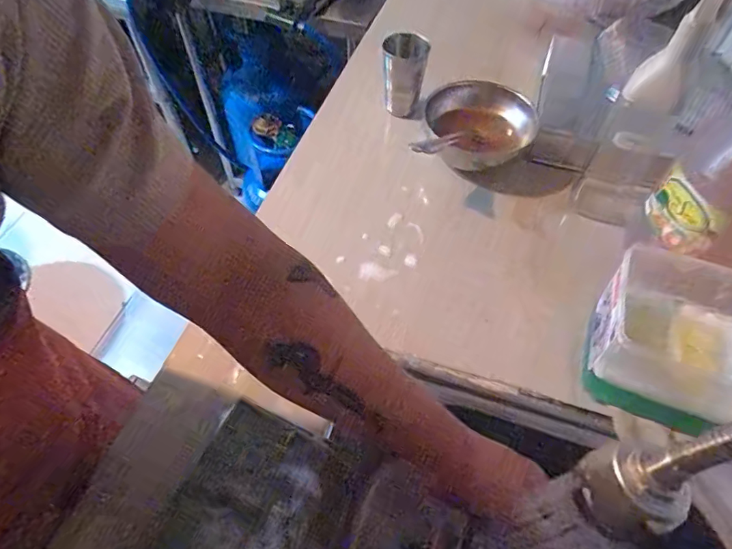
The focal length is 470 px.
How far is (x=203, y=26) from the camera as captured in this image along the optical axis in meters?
1.269

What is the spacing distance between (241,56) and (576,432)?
1231 millimetres

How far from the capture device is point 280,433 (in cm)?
43.6

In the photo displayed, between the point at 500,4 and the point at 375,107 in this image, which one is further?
the point at 500,4

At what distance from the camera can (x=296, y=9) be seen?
103.7 cm

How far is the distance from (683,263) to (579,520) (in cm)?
25.4

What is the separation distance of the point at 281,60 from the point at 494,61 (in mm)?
653

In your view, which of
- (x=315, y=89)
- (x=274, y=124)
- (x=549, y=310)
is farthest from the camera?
(x=274, y=124)

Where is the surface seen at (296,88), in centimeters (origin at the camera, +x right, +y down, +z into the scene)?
(-18.4, -48.8, 122.0)

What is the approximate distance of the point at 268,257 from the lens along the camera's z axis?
0.331 meters

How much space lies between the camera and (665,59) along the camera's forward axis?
456mm

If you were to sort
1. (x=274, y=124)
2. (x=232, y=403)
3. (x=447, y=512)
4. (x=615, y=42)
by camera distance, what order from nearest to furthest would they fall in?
1. (x=447, y=512)
2. (x=232, y=403)
3. (x=615, y=42)
4. (x=274, y=124)

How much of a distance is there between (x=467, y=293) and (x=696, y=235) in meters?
0.229

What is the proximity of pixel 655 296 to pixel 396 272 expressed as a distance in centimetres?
27.0

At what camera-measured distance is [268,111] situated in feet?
4.302

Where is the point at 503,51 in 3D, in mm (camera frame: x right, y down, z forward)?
(400, -648, 1352)

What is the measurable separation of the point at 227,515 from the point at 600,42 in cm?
81.0

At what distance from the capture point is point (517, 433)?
1.514 ft

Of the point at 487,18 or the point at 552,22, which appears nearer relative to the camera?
the point at 552,22

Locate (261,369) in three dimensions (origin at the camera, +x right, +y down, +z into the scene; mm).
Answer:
(-82, 74, 364)

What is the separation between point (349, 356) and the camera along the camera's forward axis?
356 mm

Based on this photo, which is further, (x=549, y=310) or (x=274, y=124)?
(x=274, y=124)

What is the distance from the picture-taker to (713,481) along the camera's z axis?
0.430m
